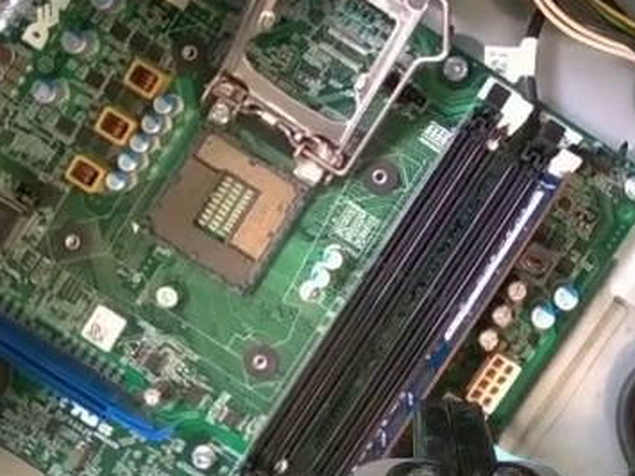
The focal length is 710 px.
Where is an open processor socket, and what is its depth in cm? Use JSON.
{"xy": [229, 199], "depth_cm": 23.7}
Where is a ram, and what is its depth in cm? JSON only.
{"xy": [492, 278], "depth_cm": 21.0}
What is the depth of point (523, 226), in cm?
21.1
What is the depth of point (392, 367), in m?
0.236
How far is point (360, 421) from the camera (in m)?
0.238
